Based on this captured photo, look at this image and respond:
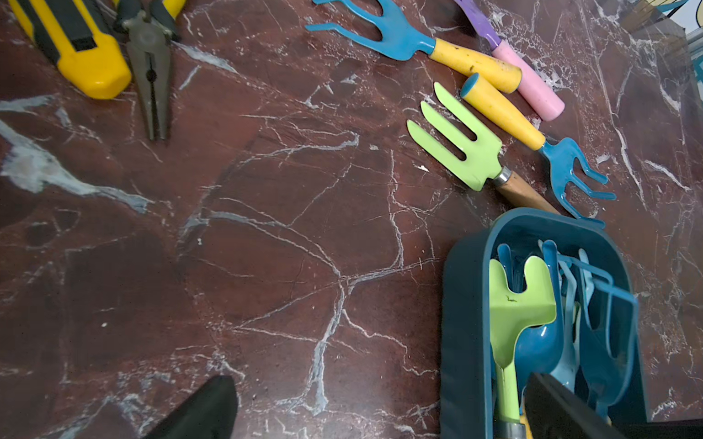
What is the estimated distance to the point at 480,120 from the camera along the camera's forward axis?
12.05 inches

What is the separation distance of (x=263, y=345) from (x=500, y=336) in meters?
0.162

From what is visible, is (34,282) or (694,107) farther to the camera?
(694,107)

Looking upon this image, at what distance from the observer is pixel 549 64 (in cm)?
36.8

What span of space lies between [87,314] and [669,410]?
1.840 ft

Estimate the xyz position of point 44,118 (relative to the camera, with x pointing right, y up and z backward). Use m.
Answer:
(-0.169, 0.053, -0.186)

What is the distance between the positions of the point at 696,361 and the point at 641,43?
0.474 metres

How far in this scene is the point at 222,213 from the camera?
20.8 cm

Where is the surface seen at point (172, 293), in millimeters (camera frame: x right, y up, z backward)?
(-103, -40, -191)

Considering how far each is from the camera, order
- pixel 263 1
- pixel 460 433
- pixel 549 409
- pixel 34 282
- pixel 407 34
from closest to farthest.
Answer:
pixel 549 409, pixel 34 282, pixel 460 433, pixel 263 1, pixel 407 34

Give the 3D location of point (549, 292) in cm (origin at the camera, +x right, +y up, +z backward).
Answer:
(13.7, -4.7, -20.1)

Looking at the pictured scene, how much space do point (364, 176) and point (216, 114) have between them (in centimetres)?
11.2

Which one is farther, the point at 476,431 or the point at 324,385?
the point at 324,385

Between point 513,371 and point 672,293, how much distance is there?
369 millimetres

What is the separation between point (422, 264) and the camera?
25.1 cm

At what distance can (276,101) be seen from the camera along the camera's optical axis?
0.234 m

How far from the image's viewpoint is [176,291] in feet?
0.629

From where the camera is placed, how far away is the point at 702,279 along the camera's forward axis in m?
0.411

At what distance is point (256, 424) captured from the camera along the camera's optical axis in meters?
0.193

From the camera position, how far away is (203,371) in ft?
0.621

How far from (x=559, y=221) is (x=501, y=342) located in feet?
0.318

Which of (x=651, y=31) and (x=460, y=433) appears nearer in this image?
(x=460, y=433)

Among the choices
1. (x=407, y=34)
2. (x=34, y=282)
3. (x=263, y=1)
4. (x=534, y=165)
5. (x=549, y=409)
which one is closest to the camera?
(x=549, y=409)
